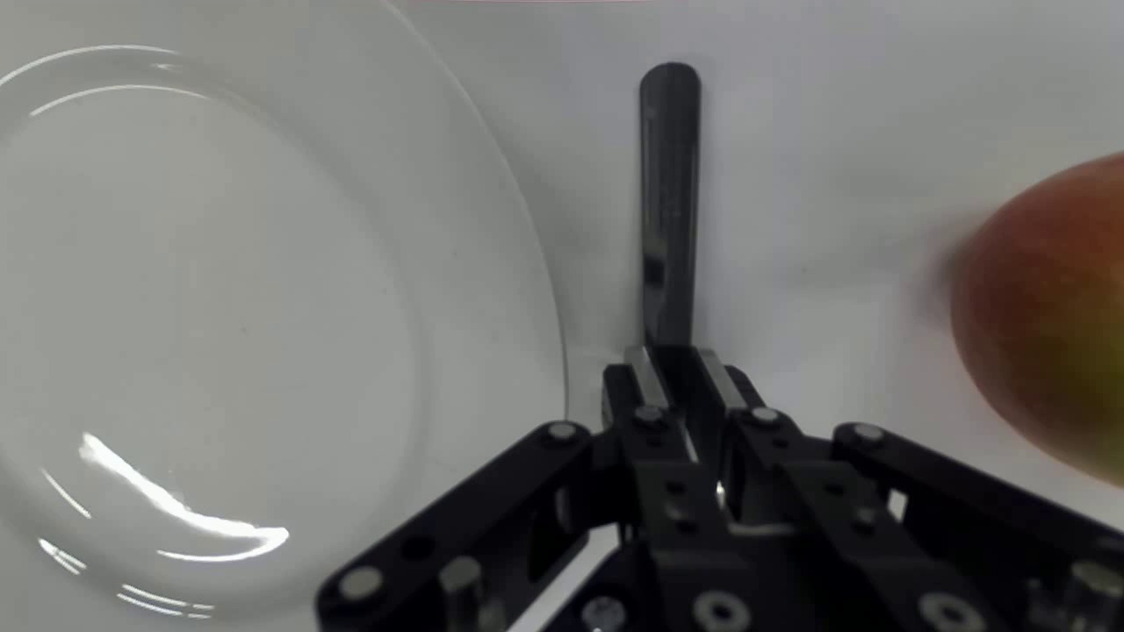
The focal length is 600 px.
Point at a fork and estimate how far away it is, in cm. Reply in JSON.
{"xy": [669, 202], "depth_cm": 16.4}
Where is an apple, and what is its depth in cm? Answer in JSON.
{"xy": [1055, 317], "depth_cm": 10.9}
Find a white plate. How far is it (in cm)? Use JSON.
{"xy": [263, 289], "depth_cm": 18.4}
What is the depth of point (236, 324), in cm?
18.8
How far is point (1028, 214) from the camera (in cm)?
12.1
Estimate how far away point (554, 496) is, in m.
0.11
